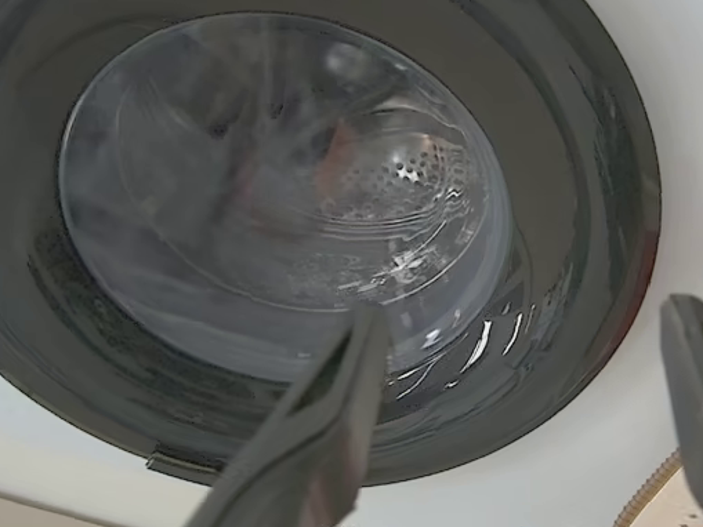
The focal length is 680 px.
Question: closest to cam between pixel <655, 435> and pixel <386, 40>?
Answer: Pixel <386, 40>.

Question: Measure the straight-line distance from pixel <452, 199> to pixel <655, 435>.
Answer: 12.0 inches.

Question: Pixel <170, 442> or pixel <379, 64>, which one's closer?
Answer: Pixel <379, 64>.

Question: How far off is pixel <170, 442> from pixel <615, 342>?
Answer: 14.0 inches.

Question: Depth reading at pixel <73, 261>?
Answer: 20.6 inches.

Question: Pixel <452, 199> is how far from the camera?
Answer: 19.2 inches.

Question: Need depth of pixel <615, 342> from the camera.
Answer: 19.1 inches.

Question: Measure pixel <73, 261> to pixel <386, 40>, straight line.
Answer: 11.0 inches.

